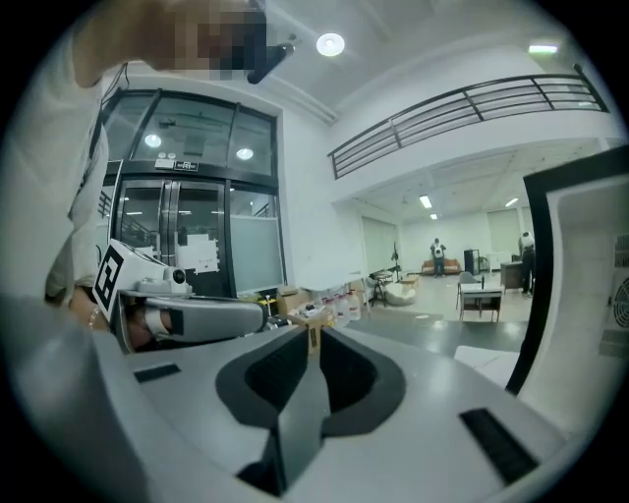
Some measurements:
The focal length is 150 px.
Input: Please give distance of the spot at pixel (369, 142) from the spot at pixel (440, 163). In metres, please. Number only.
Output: 1.58
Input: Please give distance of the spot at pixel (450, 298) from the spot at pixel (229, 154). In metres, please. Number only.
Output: 5.93
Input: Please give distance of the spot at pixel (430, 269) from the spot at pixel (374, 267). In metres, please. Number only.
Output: 3.42
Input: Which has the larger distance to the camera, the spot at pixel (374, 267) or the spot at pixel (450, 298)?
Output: spot at pixel (374, 267)
